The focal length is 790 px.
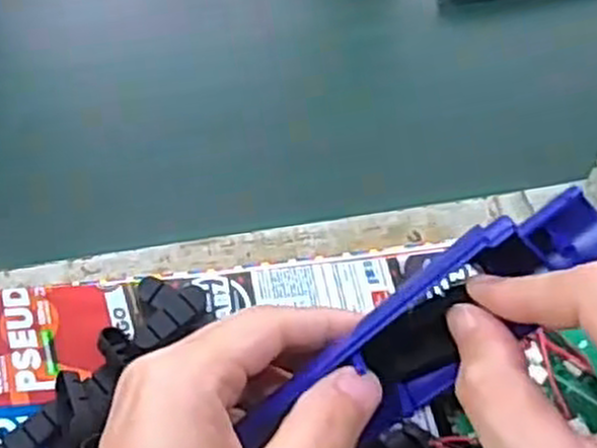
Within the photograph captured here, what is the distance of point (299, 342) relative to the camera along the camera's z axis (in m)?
0.277

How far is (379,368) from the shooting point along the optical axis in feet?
0.956

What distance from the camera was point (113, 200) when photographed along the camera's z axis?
0.577 meters

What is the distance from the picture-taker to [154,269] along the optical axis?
1.600 ft

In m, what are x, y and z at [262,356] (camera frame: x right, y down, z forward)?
(-0.013, 0.043, 0.268)

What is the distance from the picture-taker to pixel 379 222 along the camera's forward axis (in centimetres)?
52.3

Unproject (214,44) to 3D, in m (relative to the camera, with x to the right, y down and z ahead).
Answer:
(-0.086, -0.184, 0.793)

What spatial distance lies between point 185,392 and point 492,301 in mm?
97

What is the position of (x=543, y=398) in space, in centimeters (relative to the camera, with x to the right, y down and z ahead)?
(6.6, 4.8, 24.7)

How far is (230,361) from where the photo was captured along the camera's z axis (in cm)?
25.8

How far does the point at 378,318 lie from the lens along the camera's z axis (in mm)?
272

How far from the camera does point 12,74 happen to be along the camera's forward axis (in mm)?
610

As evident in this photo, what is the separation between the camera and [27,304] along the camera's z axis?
0.450 metres
